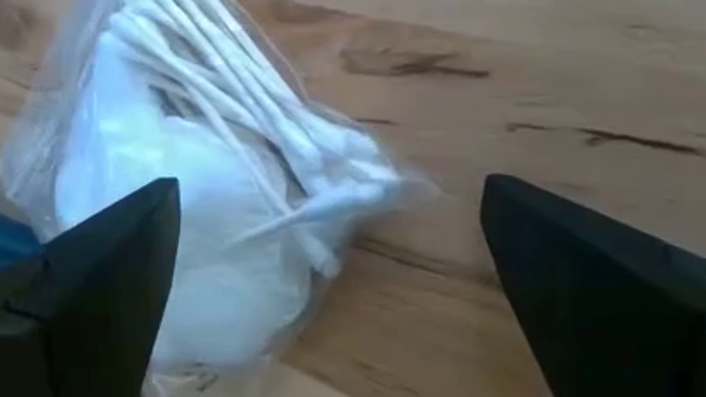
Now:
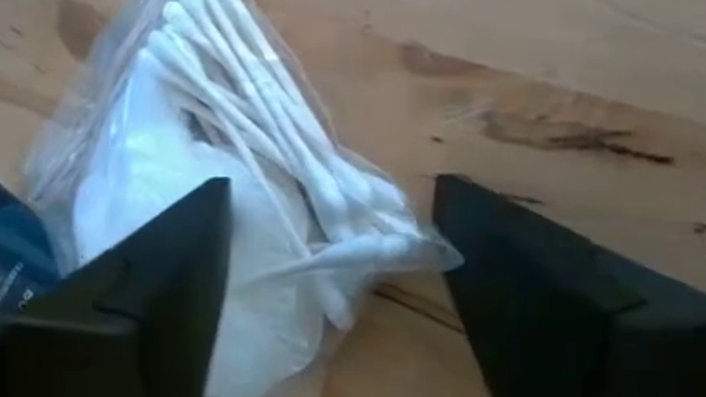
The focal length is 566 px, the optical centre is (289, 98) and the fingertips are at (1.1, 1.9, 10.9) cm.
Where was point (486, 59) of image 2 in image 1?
[337, 4]
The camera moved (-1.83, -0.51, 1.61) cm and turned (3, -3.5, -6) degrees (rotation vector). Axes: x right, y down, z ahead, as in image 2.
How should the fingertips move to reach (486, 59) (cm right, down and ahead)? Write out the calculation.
Same point in image 1: (337, 4)
Lens distortion: small
With the camera's turn undone = (337, 4) rotated by (-3, 3.5, 6) degrees = (380, 41)
Parallax in x = 380 - 486 = -106 px
Pixels from centre = 380 - 289 = 91 px
Depth = (focal length * move right - pixels from centre * move ahead) / parallax = (566 * (-1.83) - 91 * 1.61) / (-106) = (-1035.78 - 146.51) / (-106) = -1182.29 / (-106) = 11.2 cm
Right of the camera = (x - centre x) * depth / focal length = (486 - 289) * 11.2 / 566 = 3.9 cm
Down from the camera = (y - centre y) * depth / focal length = (59 - 98) * 11.2 / 566 = -0.8 cm
Offset = (right, down, depth) - fingertips = (3.9, -0.8, 11.2) - (1.1, 1.9, 10.9) = (2.8, -2.7, 0.3) cm
If I closed now, would that point be between the fingertips? no
